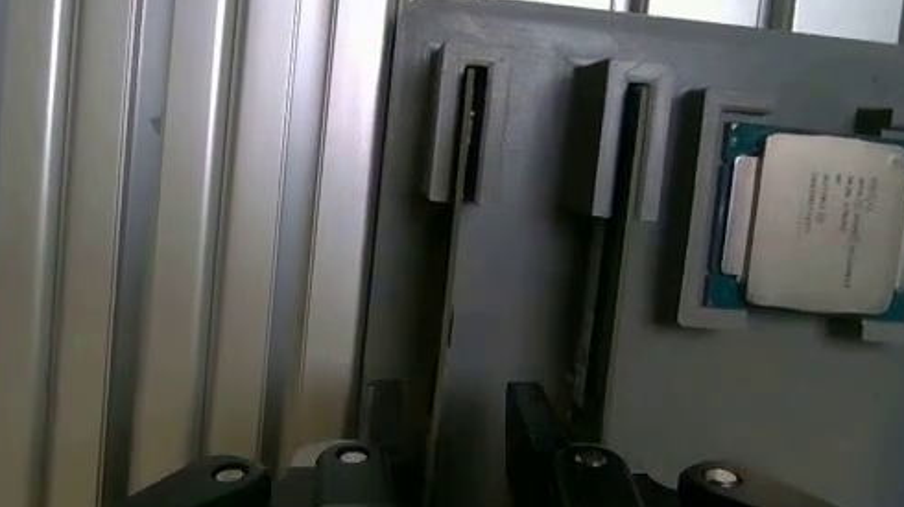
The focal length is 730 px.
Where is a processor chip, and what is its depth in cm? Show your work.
Location: (832, 194)
Edge pixels: (817, 312), (840, 137)
Apparent span = sqrt((840 - 817)^2 + (312 - 137)^2) = 177 px
Actual span: about 4.2 cm
Depth = focal length * actual span / apparent span = 730 * 4.2 / 177 = 17.3 cm
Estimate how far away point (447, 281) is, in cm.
17.3
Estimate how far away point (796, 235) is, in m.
0.171
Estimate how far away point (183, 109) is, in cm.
18.5
